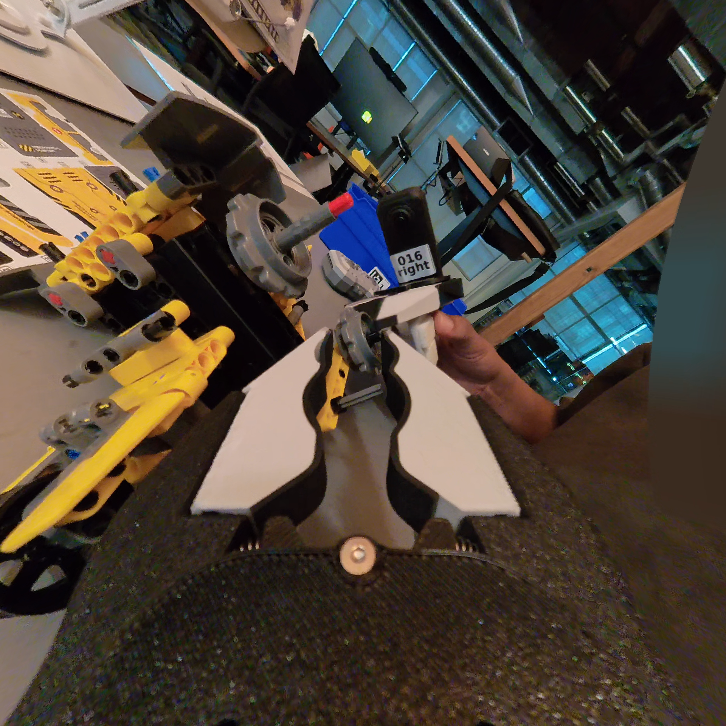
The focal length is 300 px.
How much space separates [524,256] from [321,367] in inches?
74.67

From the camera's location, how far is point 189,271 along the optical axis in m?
0.112

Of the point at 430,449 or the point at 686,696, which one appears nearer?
the point at 430,449

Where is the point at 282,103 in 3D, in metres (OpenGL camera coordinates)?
(-0.468, 1.511, -1.776)

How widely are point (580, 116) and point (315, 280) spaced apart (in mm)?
4890

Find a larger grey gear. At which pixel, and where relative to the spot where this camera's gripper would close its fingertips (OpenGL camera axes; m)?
[267, 243], offset (-0.035, 0.029, 0.041)

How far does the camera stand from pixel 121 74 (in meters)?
0.353

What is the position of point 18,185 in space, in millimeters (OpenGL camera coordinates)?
(-194, 100, -171)

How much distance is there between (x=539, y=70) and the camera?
3563mm

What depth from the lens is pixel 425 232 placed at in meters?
0.276

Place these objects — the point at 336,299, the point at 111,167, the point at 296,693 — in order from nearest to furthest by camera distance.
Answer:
the point at 296,693
the point at 111,167
the point at 336,299

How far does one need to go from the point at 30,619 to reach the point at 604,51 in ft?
16.467

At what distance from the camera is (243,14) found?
0.909 ft

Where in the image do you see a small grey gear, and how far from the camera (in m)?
(355, 342), 0.154 m

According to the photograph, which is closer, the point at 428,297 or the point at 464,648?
the point at 464,648

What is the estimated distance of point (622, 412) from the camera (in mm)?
265

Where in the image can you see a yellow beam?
[334, 383]

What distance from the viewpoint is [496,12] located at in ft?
11.510

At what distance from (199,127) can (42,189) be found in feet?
0.532

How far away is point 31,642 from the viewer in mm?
87
